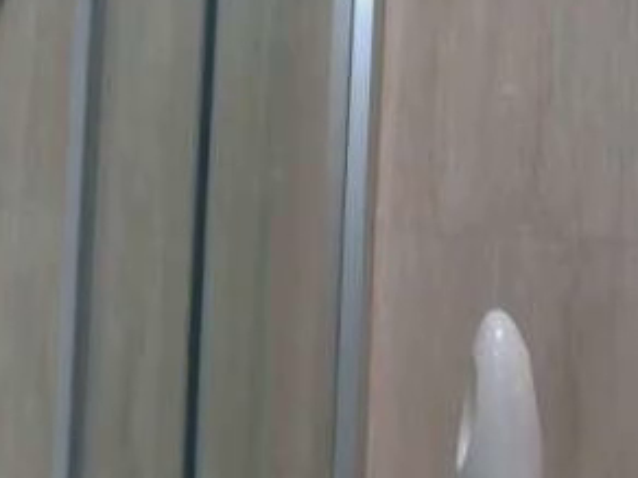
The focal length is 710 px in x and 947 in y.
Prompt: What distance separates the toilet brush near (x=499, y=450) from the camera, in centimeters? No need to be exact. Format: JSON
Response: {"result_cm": 17}

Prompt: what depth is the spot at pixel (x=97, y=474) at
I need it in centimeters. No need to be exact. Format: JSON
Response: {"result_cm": 40}

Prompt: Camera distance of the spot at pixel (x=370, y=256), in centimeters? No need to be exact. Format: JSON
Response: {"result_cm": 79}

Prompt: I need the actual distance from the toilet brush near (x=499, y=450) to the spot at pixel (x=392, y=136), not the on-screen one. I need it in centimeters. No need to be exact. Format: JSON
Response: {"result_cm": 65}

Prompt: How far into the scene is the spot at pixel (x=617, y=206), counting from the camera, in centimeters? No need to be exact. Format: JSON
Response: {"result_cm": 73}

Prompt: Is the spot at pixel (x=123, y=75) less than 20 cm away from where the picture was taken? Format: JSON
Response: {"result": false}

